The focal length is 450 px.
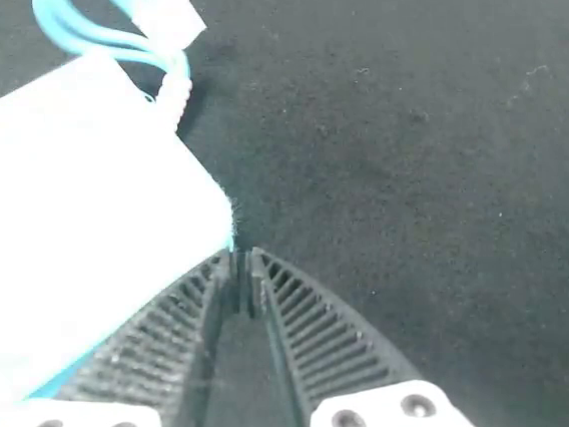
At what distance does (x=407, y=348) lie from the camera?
0.192 m

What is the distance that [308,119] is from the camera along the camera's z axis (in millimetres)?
254

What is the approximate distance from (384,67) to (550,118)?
0.098m

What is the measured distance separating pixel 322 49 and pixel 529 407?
218 millimetres

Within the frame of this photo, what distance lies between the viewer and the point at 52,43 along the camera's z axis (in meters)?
0.281

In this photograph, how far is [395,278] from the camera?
0.208m

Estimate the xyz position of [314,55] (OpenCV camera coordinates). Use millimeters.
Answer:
(18, -98, 280)

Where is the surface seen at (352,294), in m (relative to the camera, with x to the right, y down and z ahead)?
(0.030, 0.036, 0.204)

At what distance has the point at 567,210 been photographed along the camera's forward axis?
0.746 ft

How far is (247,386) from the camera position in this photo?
0.184 metres

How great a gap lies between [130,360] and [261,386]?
104 mm

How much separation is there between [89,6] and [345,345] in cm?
29.0

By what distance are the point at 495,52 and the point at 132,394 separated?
11.35 inches

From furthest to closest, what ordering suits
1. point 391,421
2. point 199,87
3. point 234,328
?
point 199,87 > point 234,328 > point 391,421

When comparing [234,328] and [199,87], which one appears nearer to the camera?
[234,328]

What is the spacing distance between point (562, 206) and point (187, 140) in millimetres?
195

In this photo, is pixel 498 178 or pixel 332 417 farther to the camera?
pixel 498 178

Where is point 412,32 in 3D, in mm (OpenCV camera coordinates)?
(82, -116, 291)

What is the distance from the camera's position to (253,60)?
0.276 meters

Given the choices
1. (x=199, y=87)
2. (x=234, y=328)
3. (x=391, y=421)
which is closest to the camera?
(x=391, y=421)

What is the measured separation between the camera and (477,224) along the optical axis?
223mm

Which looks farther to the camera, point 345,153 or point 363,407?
point 345,153

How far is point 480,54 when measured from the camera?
282 millimetres
